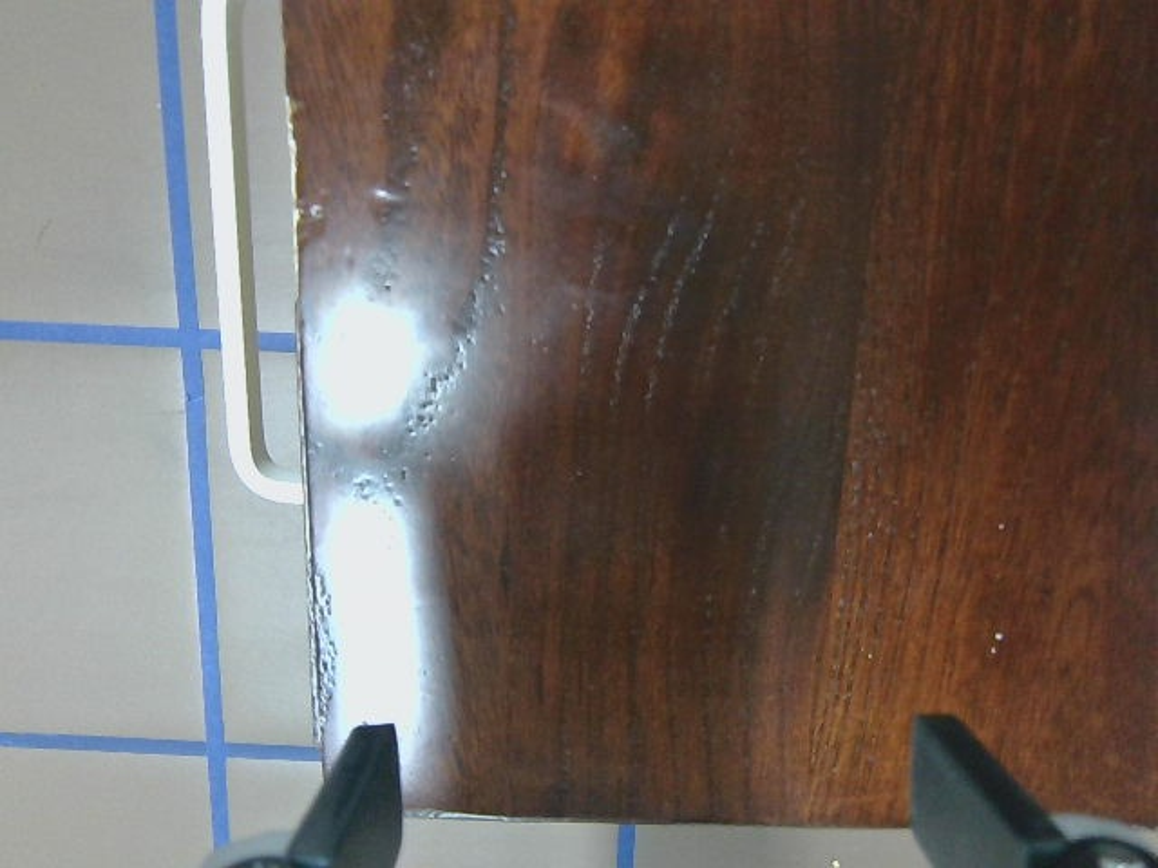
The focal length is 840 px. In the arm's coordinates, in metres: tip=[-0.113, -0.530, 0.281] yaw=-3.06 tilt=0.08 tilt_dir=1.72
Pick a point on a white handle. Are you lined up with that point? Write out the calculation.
White handle: at (272, 480)
Going straight down, the gripper lands at: (628, 590)
Offset right in the image ≈ -0.114 m
Offset up in the image ≈ 0.023 m
Image right, in the arm's axes = (cos(yaw), sin(yaw)) = (cos(-3.06), sin(-3.06)) = (-0.997, -0.082)
Image up, in the arm's axes = (-sin(yaw), cos(yaw)) = (0.082, -0.997)
Move = offset right × image right + offset up × image up = -0.114 × (-0.997, -0.082) + 0.023 × (0.082, -0.997) = (0.116, -0.014) m
Goal = tip + move = (-0.113, -0.530) + (0.116, -0.014) = (0.003, -0.544) m
Distance to move = √(0.116² + (-0.014)²) = 0.117 m
Lined up (within 0.02 m)? 0.117 ≥ 0.02, so no
